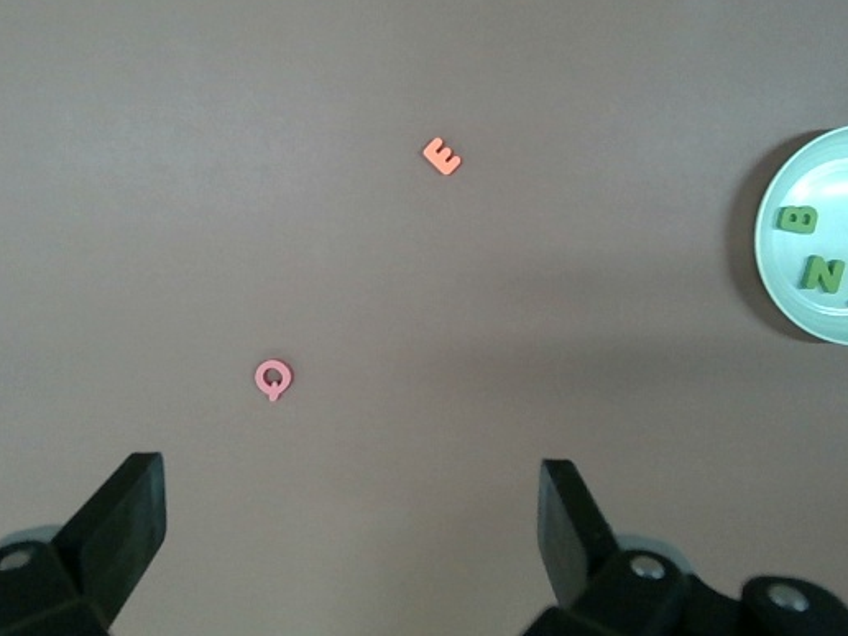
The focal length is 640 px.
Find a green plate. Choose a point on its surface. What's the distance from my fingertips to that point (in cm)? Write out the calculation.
Where the fingertips would meet: pixel (352, 489), depth ≈ 16.4 cm
Green plate: pixel (835, 217), depth ≈ 58.0 cm
Ahead = object depth − fingertip depth = 58.0 − 16.4 = 41.6 cm
Right of the fingertips ≈ 41.7 cm
Down from the fingertips ≈ -9.1 cm
Distance = √(ahead² + right² + down²) = √(41.6² + 41.7² + (-9.1)²) = 59.6 cm
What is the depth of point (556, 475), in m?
0.139
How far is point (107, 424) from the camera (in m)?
0.604
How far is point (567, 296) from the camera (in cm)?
59.2
